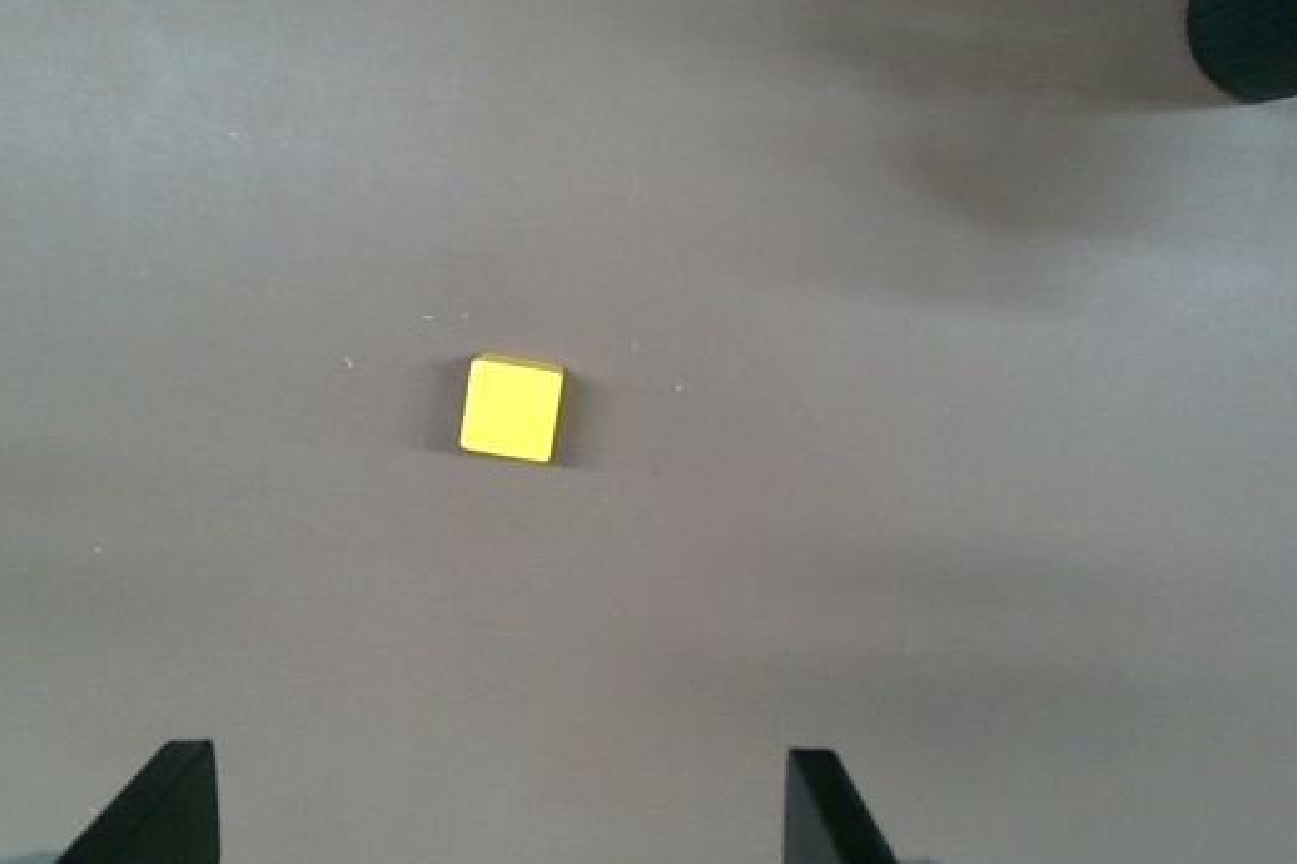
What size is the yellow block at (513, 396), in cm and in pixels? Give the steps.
Physical size ≈ 5.2 cm
Edges: (504, 457), (519, 360)
Size in pixels = √((519 - 504)² + (457 - 360)²) = 98 px
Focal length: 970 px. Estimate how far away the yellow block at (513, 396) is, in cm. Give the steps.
Distance = focal length × physical size / size in pixels = 970 × 5.2 / 98 = 51.5 cm
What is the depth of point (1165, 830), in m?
0.606
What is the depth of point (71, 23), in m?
0.537
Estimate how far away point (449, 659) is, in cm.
59.2
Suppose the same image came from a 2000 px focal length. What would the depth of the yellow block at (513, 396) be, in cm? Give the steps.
Distance = focal length × physical size / size in pixels = 2000 × 5.2 / 98 = 106.1 cm
